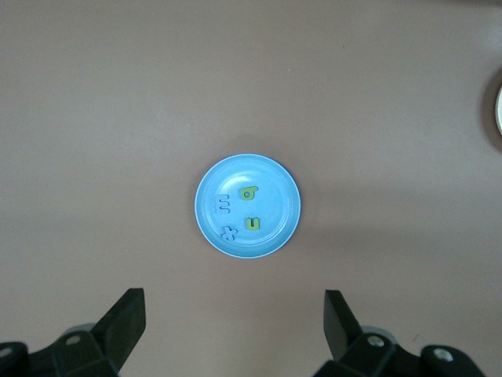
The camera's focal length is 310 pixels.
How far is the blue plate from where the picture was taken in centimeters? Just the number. 59.5
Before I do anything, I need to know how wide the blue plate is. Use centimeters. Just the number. 20.0
